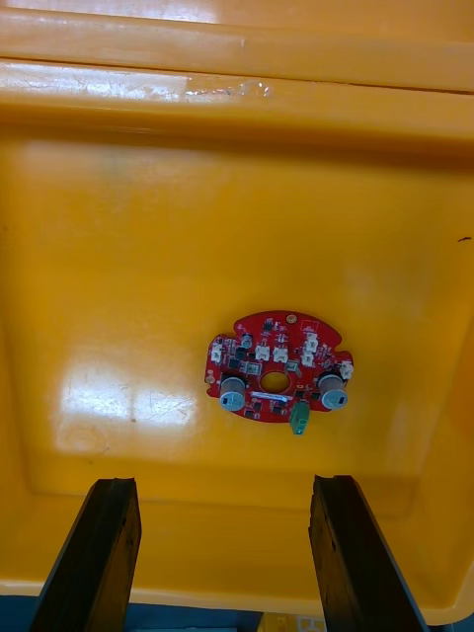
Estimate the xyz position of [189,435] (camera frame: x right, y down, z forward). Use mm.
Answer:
(-28, 93, 278)

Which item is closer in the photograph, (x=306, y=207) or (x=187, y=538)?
(x=306, y=207)

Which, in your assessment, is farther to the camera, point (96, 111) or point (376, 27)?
point (376, 27)

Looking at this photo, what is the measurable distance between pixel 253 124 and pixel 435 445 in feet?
0.823

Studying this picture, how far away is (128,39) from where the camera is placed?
13.6 cm

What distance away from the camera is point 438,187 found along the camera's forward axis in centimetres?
21.3

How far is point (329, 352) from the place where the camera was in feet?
0.787

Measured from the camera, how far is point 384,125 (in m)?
0.145

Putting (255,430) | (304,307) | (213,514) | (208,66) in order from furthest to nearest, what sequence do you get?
(213,514), (255,430), (304,307), (208,66)

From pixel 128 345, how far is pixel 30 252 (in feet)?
0.268

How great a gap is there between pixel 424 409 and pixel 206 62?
0.250m

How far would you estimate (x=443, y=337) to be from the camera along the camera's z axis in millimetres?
246

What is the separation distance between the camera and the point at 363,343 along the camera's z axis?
0.249 meters

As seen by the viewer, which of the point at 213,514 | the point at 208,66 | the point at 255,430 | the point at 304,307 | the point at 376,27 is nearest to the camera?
the point at 208,66

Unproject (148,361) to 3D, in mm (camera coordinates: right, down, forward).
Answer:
(-52, 37, 256)

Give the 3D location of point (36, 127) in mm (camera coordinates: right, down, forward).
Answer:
(-102, -95, 204)

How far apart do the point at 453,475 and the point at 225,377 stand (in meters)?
0.164

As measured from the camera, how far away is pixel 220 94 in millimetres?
143

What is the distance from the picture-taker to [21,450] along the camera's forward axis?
284 millimetres

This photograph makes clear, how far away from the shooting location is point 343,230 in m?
0.223

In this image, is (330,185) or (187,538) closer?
(330,185)

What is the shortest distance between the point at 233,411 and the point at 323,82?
200 millimetres

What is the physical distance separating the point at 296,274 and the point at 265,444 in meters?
0.129
